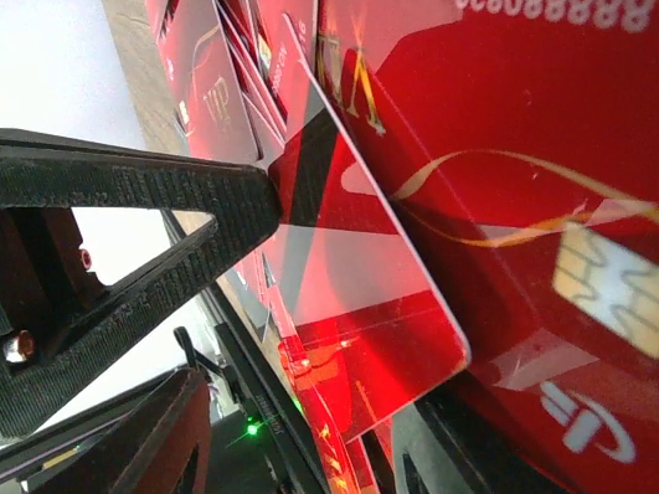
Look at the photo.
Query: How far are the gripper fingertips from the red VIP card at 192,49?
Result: roughly 0.121 meters
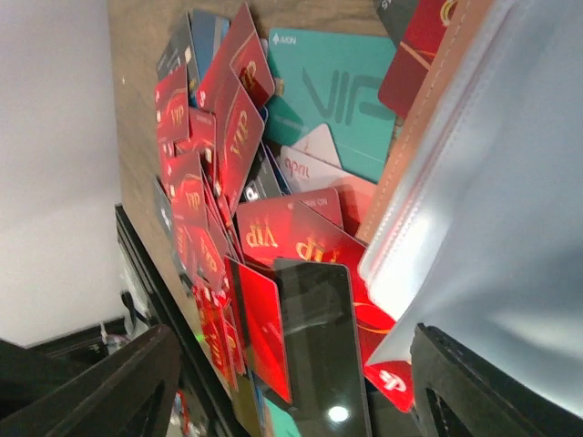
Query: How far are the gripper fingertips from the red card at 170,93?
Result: roughly 0.258 meters
